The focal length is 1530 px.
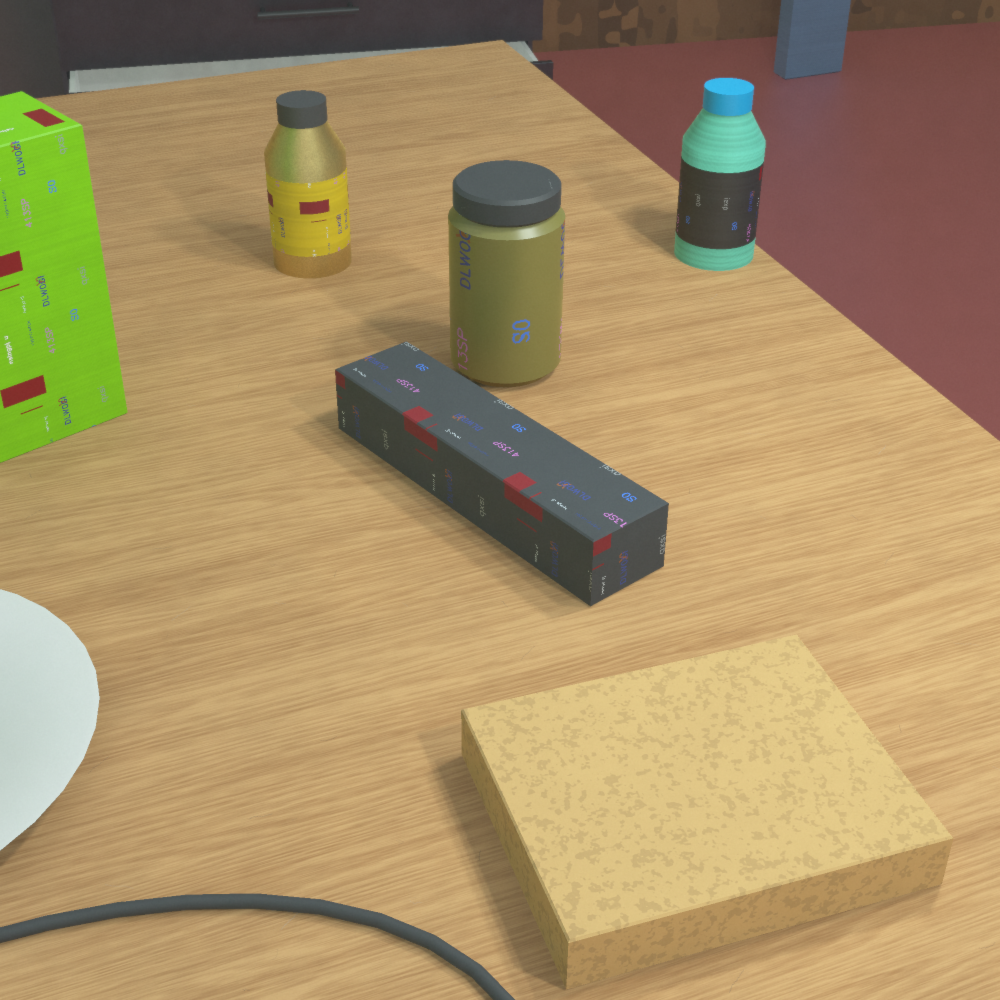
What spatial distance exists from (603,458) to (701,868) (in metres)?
0.301

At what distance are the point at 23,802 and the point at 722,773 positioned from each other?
261mm

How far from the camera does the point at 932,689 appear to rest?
64.6cm

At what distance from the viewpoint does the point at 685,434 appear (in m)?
0.810

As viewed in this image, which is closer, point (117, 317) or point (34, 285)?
point (34, 285)

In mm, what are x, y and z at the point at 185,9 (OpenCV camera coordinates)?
(-489, -763, 2374)

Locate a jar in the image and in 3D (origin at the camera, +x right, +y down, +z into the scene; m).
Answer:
(506, 272), at (0.003, -0.120, 0.803)

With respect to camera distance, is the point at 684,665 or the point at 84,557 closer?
the point at 684,665

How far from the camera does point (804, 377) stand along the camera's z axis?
86.0cm

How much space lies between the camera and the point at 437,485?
2.475 feet

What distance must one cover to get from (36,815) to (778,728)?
281 millimetres

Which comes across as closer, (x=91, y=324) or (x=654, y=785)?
(x=654, y=785)

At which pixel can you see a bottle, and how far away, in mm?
(720,180), 935 mm

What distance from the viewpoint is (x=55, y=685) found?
627mm

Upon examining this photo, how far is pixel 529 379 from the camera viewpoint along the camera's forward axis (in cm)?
84.3

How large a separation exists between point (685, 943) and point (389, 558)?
10.15 inches

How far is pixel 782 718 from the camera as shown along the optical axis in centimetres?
59.3

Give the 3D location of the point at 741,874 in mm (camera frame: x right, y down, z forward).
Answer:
(84, 130, 529)

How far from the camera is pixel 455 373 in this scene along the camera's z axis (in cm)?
78.7
